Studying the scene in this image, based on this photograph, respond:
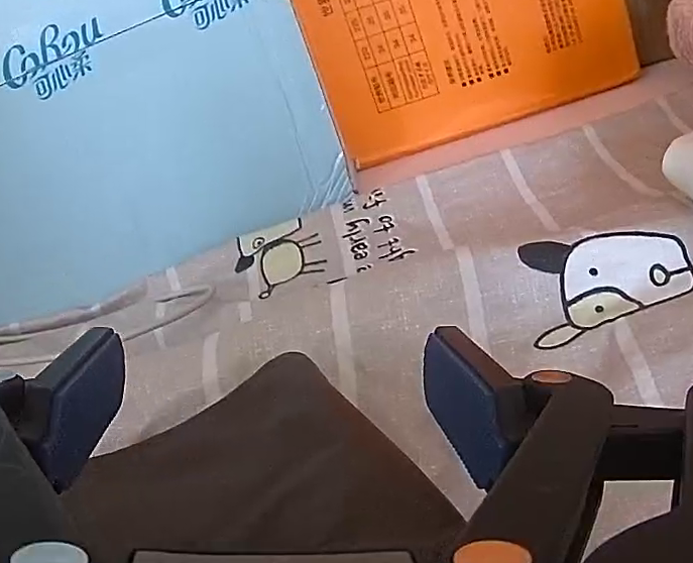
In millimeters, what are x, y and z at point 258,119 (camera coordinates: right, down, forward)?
(-46, -85, 390)

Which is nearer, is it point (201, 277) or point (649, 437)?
point (649, 437)

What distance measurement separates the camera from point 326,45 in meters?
0.436

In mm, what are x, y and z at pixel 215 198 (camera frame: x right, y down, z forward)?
(-70, -44, 397)

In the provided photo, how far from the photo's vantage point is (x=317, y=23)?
0.430 m

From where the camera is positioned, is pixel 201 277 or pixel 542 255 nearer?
pixel 542 255

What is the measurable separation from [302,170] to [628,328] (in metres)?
0.221

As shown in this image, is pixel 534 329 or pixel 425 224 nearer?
pixel 534 329

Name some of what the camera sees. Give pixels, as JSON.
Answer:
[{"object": "brown garment", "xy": [284, 420]}, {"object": "white cable", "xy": [51, 323]}]

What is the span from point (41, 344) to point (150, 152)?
4.47 inches

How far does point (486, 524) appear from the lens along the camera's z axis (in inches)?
2.61

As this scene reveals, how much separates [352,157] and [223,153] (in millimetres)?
103

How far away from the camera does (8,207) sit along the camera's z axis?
360mm

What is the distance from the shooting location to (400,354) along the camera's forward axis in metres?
0.259

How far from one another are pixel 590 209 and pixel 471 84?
0.148m

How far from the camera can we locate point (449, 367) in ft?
0.392

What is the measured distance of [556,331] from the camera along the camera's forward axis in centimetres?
25.1

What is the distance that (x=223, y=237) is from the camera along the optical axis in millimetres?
407
